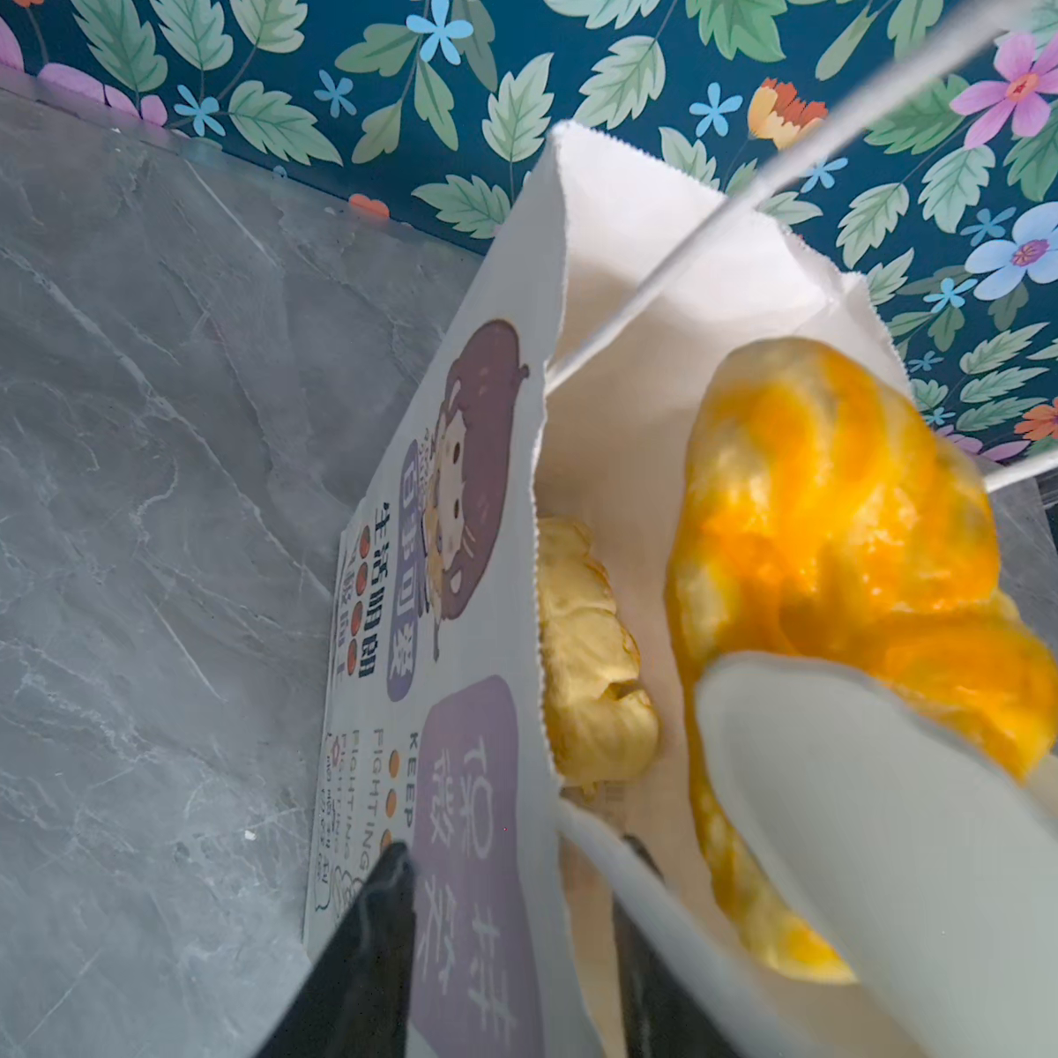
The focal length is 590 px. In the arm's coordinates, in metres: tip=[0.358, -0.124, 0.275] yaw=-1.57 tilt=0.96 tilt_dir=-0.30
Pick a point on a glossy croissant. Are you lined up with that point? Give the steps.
Glossy croissant: at (837, 538)
Where the gripper would land if it went straight down: (513, 877)
Error right in the image ≈ 0.038 m
Error up in the image ≈ 0.044 m
Image right, in the arm's axes = (cos(yaw), sin(yaw)) = (cos(-1.57), sin(-1.57)) = (0.001, -1.000)
Image up, in the arm's axes = (-sin(yaw), cos(yaw)) = (1.000, 0.001)
Move = error right * image right + error up * image up = 0.038 * (0.001, -1.000) + 0.044 * (1.000, 0.001) = (0.044, -0.038) m
New position = tip + move = (0.358, -0.124) + (0.044, -0.038) = (0.402, -0.162) m
Length of the move = sqrt(0.044^2 + (-0.038)^2) = 0.058 m
Lined up (within 0.02 m)? 0.058 >= 0.02, so no
